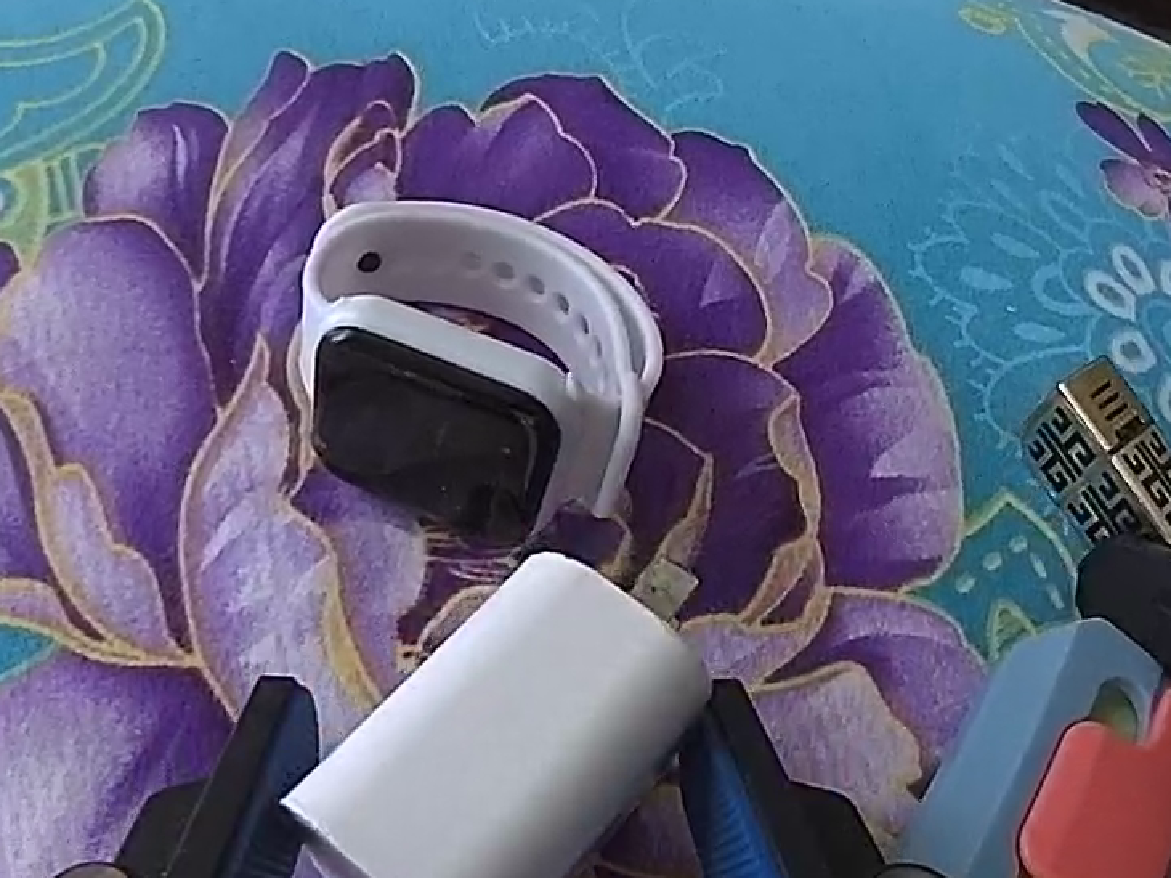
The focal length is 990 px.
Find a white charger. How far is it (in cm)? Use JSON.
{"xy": [465, 800], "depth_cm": 9.2}
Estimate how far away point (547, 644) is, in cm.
10.4
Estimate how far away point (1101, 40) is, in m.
0.229
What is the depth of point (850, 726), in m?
0.136
